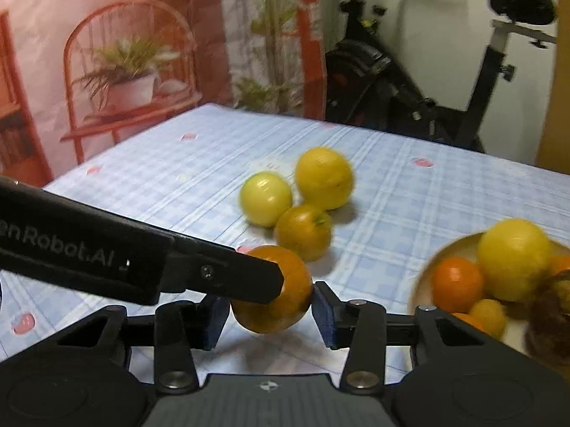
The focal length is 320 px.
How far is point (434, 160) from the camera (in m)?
0.36
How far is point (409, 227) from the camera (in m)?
0.26
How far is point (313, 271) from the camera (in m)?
0.23
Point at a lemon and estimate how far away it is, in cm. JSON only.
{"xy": [324, 176], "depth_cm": 25.9}
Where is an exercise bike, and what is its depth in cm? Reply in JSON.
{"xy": [371, 91], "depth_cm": 109.8}
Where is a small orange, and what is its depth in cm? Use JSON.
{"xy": [456, 279], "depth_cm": 16.3}
